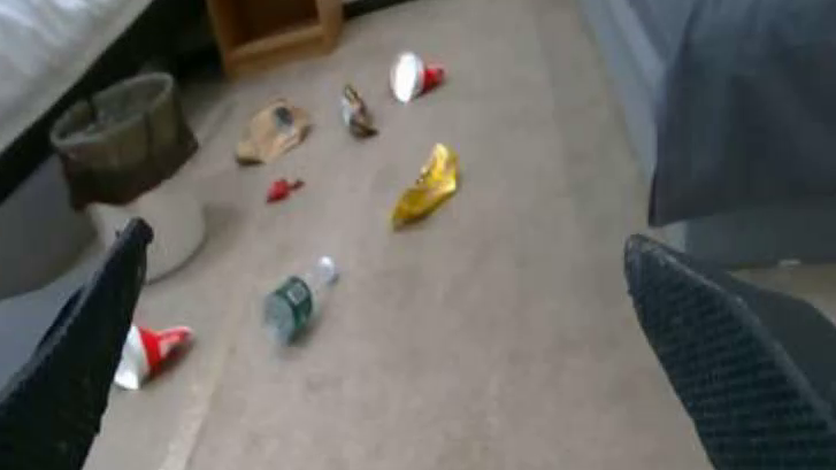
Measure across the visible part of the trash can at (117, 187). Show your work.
True size ≈ 21.6 cm
Edges: (73, 203), (183, 164)
Size in the image = sqrt((183 - 73)^2 + (203 - 164)^2) = 117 px
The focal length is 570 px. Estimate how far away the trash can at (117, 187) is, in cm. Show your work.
Distance = focal length * true size / size in the image = 570 * 21.6 / 117 = 105.2 cm
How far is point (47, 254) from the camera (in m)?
1.281
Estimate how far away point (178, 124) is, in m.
1.102
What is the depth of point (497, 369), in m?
0.742
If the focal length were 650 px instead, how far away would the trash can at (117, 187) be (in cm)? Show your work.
Distance = focal length * true size / size in the image = 650 * 21.6 / 117 = 120.0 cm
